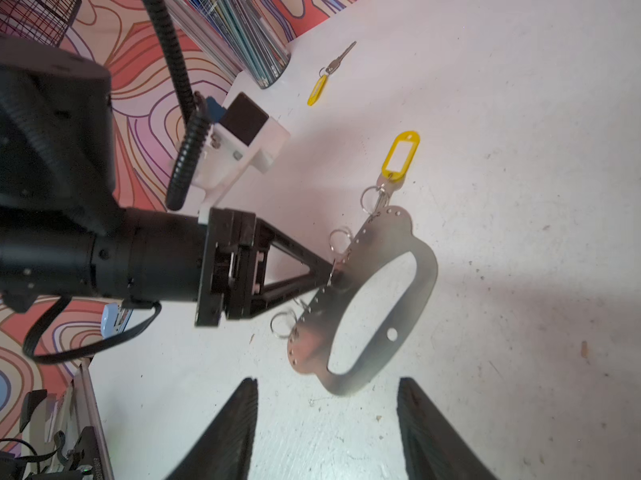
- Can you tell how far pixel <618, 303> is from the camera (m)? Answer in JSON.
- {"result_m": 0.124}
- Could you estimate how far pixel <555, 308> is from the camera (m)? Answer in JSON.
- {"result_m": 0.137}
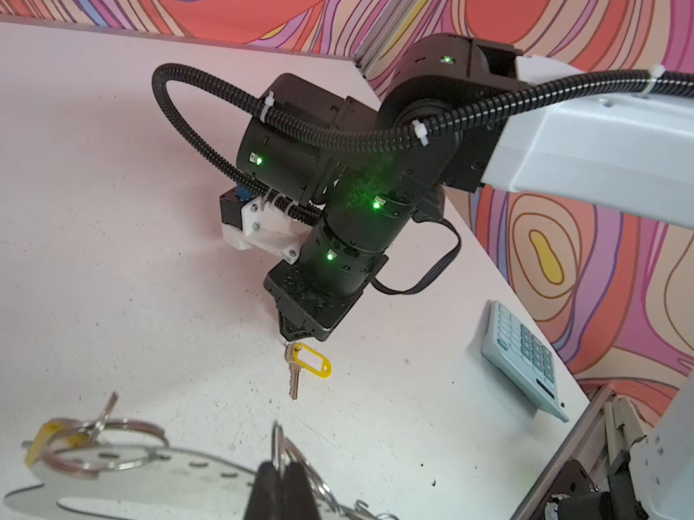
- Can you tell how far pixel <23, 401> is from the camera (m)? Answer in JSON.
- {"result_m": 0.279}
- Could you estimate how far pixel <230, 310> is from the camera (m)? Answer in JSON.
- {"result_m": 0.422}
